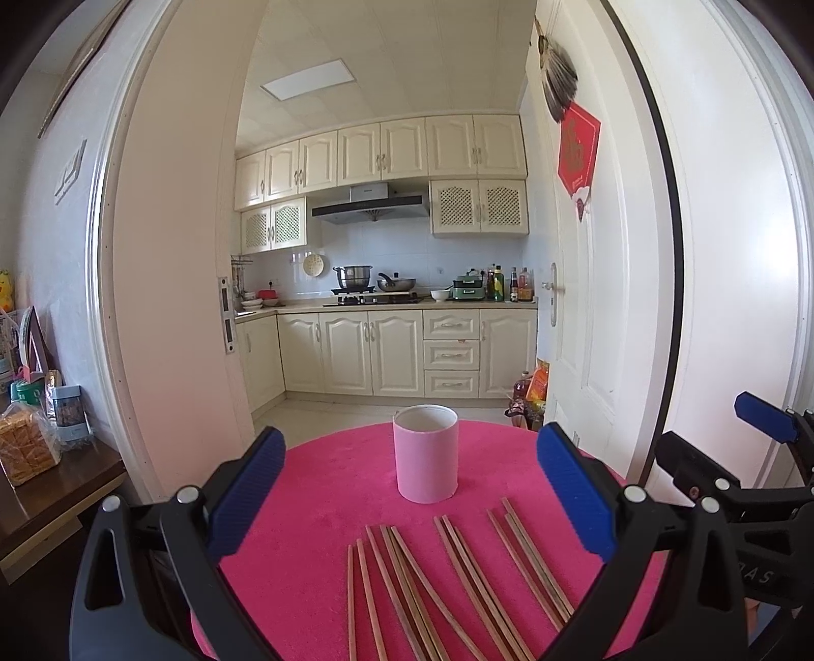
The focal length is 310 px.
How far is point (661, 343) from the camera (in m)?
0.420
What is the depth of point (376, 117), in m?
2.105
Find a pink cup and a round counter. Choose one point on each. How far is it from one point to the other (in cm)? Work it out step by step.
Pink cup: pixel (425, 453), depth ≈ 34.9 cm
Round counter: pixel (325, 488), depth ≈ 39.6 cm
Gap across the image ≈ 15.6 cm
Depth gap = 39.6 − 34.9 = 4.7 cm
Straight-line distance = √(gap across the image² + depth gap²) = √(15.6² + 4.7²) = 16.3 cm
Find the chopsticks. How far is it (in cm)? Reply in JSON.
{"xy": [465, 577], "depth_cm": 23.7}
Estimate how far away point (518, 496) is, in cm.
36.0
